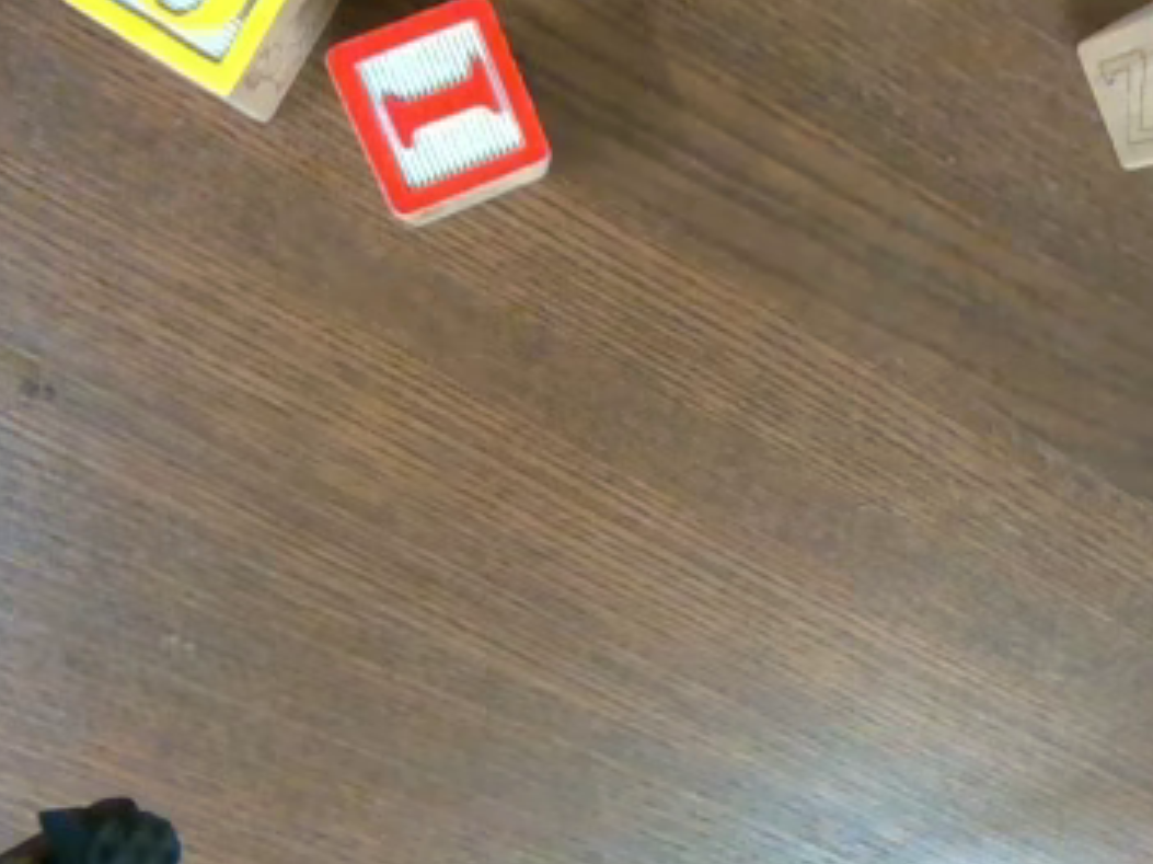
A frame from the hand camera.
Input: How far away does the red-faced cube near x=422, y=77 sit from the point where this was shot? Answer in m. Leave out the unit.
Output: 0.182
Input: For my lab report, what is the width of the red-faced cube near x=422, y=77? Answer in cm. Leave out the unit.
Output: 2.9
